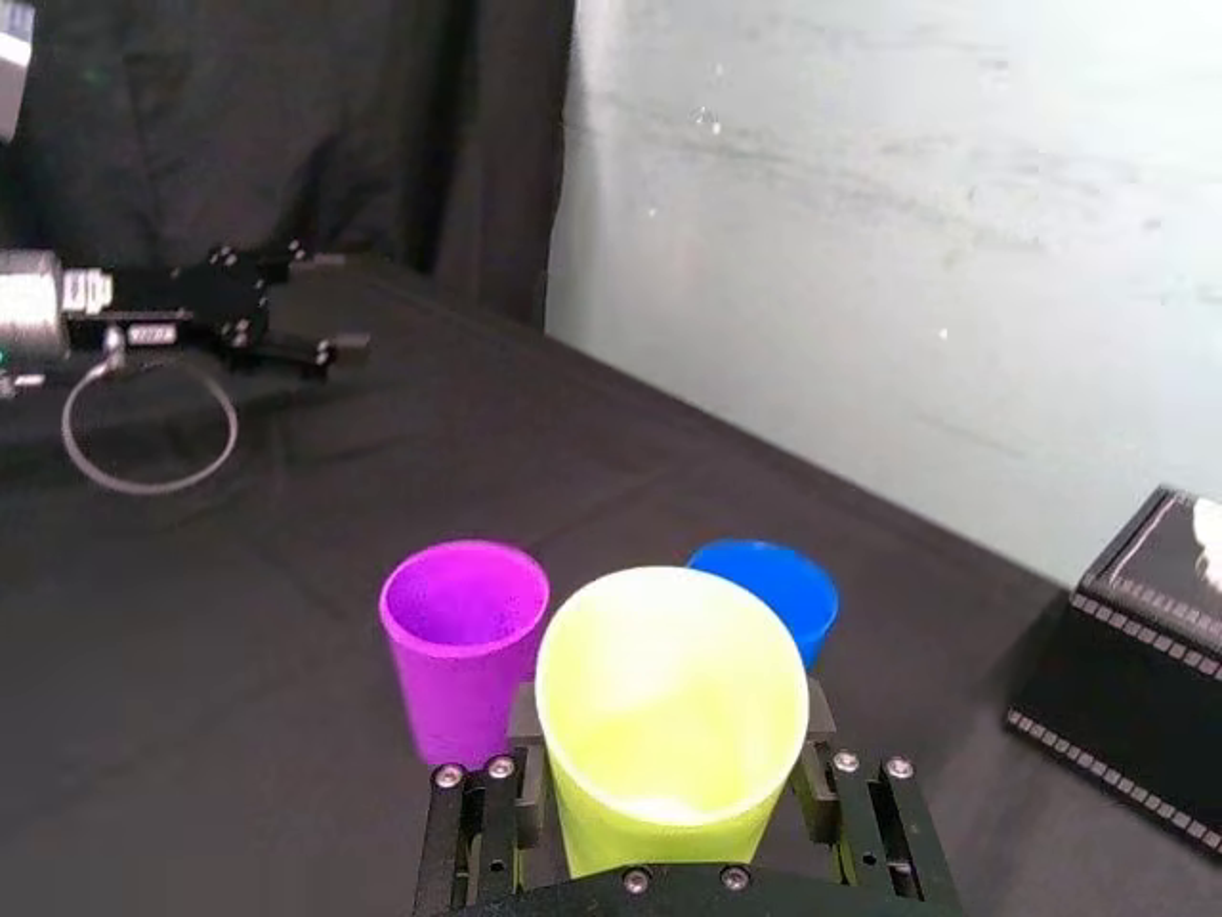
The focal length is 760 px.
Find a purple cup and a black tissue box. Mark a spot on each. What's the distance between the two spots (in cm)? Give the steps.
Purple cup: at (464, 602), depth ≈ 32.7 cm
Black tissue box: at (1117, 698), depth ≈ 31.5 cm
Offset across the image ≈ 28.1 cm
Depth offset = 32.7 − 31.5 = 1.2 cm
Total distance = √(offset across the image² + depth offset²) = √(28.1² + 1.2²) = 28.1 cm
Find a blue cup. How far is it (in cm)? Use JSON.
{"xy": [787, 581], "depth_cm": 33.3}
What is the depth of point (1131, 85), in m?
0.56
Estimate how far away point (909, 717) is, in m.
0.36
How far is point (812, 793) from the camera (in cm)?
15.3
